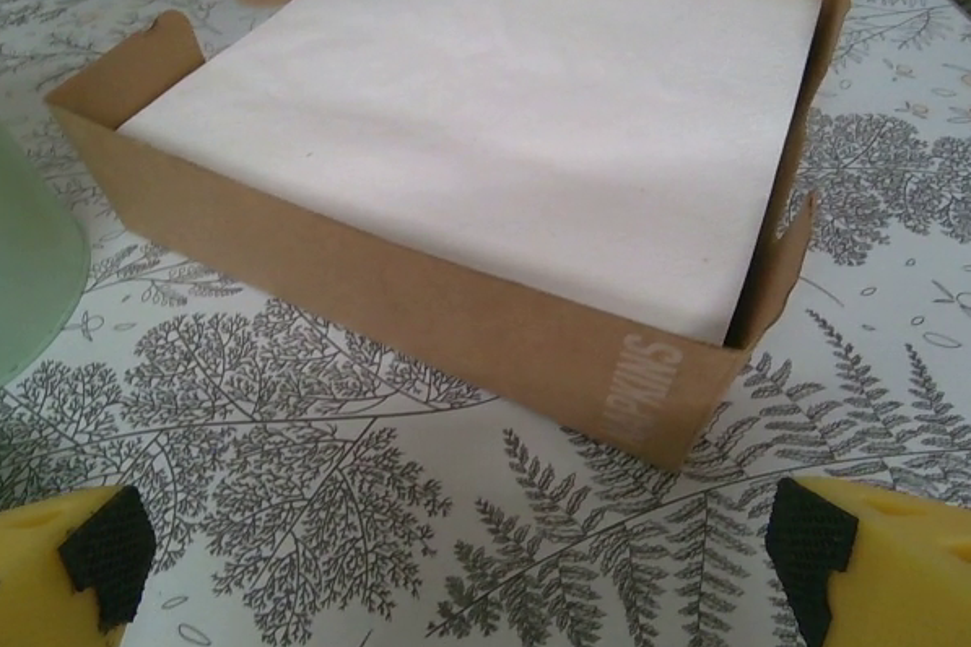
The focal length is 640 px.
Aiming the tool tip at the white napkin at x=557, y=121 without moving forward requires 3.2 cm right and 3.0 cm up.
The separation between the fingertips and the green cup measures 16.7 cm.
Looking through the camera, the white napkin is about 19.9 cm away.
